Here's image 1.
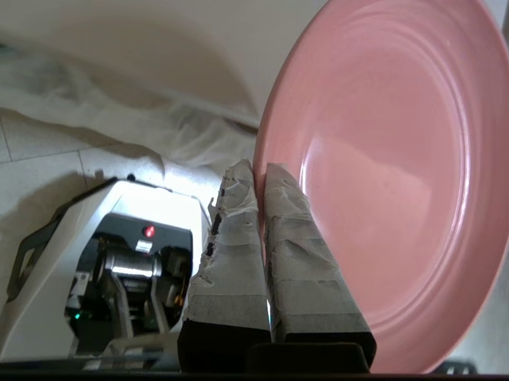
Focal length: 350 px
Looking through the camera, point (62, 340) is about 86 cm away.
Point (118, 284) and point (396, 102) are 89 cm apart.
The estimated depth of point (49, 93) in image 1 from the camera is 59 cm.
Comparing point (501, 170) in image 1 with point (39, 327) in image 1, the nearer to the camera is point (501, 170) in image 1.
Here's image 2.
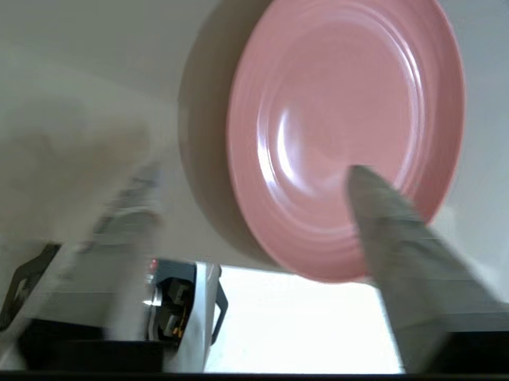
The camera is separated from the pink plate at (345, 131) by 25 cm.
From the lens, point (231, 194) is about 21 cm away.
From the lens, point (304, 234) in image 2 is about 24 cm away.
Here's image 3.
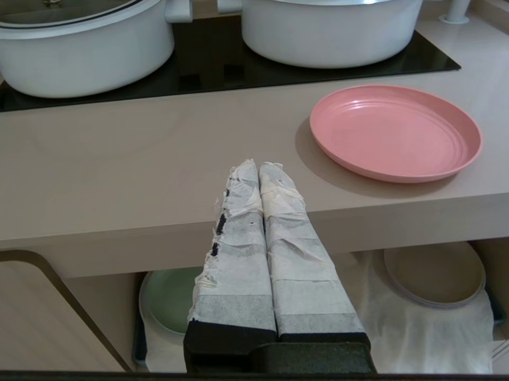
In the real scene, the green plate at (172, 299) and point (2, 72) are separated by 54 cm, point to point.
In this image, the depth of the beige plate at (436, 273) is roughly 78 cm.
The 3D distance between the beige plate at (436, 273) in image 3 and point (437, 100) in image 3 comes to 45 cm.
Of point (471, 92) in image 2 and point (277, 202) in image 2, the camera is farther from point (471, 92) in image 2.
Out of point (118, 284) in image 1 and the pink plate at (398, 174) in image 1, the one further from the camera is point (118, 284) in image 1.
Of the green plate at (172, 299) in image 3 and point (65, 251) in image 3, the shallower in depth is point (65, 251) in image 3.
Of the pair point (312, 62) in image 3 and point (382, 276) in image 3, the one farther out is point (382, 276) in image 3.
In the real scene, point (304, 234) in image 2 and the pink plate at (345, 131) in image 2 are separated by 8 cm, point to point.
